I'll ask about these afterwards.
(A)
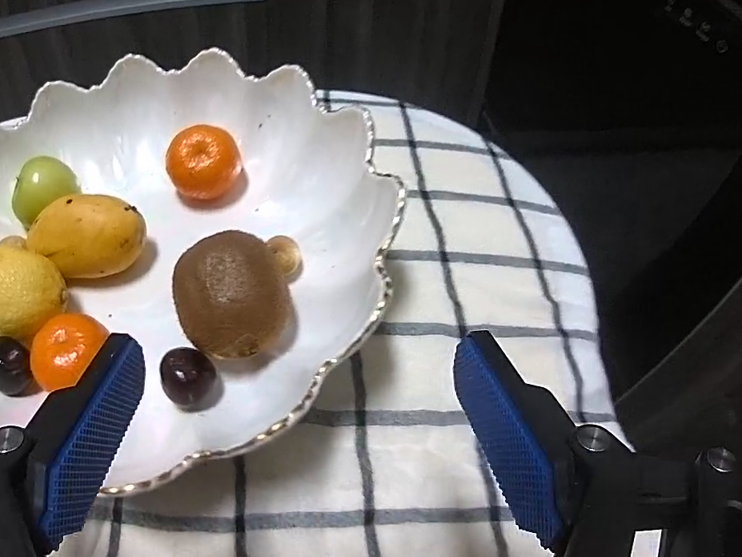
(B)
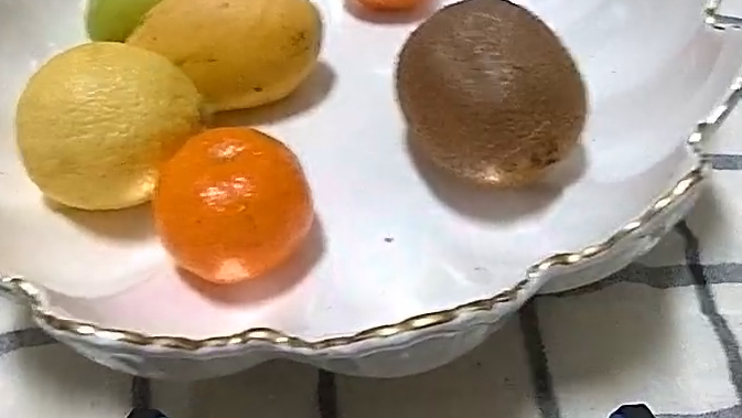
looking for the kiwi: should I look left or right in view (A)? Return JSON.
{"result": "left"}
